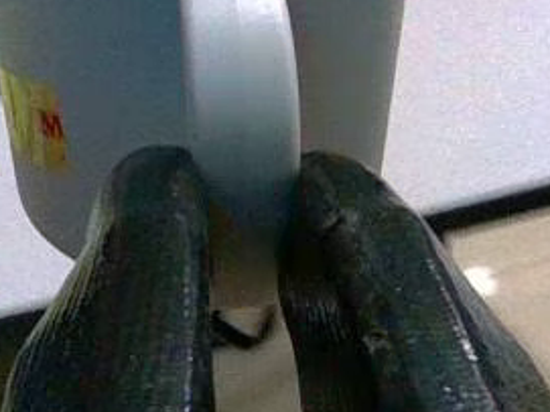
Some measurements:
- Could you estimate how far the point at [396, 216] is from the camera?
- Roughly 3.2 inches.
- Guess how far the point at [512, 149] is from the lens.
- Roughly 13.1 inches.
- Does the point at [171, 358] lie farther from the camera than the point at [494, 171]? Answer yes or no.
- No.
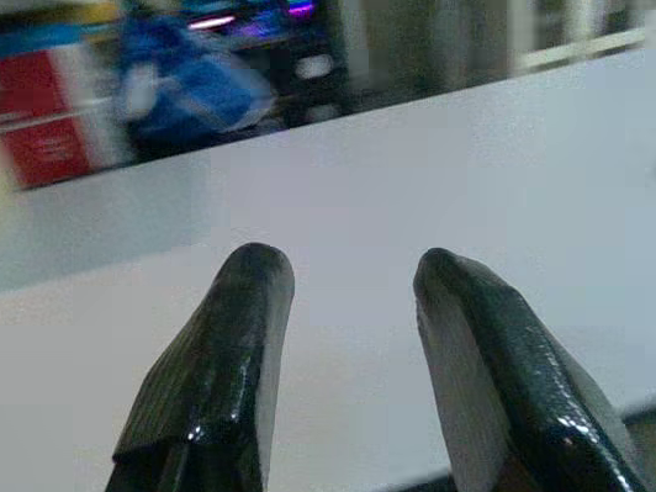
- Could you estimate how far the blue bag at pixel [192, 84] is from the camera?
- Roughly 34.2 inches.
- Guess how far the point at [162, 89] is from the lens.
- Roughly 33.3 inches.
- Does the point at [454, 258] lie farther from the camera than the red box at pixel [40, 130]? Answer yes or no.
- No.
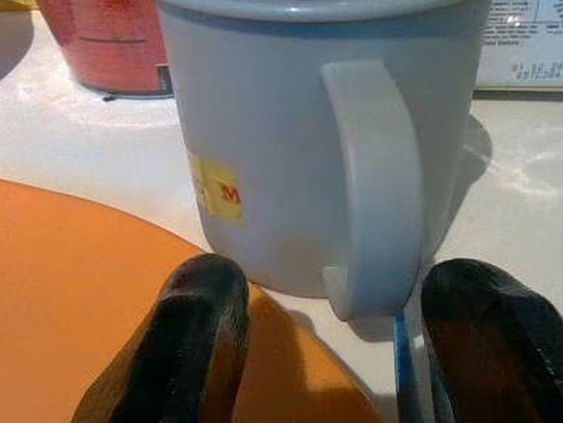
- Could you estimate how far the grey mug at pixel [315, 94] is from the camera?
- Roughly 4.1 inches.
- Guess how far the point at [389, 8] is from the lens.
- Roughly 3.8 inches.
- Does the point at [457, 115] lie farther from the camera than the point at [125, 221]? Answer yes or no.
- No.
